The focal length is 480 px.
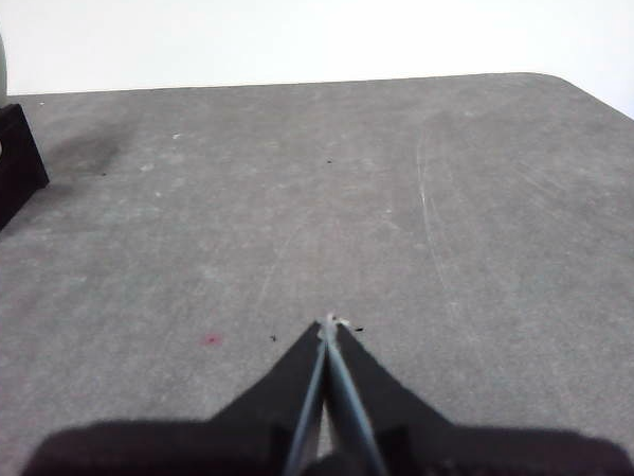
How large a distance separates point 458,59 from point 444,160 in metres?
0.297

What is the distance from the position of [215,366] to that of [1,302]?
0.531 ft

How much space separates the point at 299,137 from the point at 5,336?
35.2 cm

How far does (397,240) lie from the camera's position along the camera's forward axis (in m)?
0.372

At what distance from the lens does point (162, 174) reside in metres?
0.479

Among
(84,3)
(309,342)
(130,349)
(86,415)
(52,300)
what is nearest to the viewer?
(309,342)

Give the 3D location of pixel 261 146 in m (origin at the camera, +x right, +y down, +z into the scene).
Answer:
(-0.061, -0.101, 0.531)

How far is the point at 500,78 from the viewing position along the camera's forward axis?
72.8cm

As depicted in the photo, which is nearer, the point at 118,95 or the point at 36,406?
the point at 36,406

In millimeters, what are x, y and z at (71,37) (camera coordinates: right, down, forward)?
(-340, -277, 675)

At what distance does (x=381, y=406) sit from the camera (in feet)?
0.276

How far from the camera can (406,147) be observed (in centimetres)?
51.7

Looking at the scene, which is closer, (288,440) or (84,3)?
(288,440)

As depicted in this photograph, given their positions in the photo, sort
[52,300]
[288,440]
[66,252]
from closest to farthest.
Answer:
[288,440]
[52,300]
[66,252]

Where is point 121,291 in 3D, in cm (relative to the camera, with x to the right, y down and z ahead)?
(-13.3, 3.6, 33.1)

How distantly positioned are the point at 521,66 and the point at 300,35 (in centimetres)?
33.4

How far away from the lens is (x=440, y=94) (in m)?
0.668

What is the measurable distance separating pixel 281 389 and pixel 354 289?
0.236 meters

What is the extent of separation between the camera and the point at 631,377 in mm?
256

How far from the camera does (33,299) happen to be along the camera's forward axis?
32.6 cm

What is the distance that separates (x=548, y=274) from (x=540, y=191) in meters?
0.125

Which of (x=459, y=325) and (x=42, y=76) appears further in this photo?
(x=42, y=76)

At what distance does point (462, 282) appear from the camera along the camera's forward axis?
32.6cm
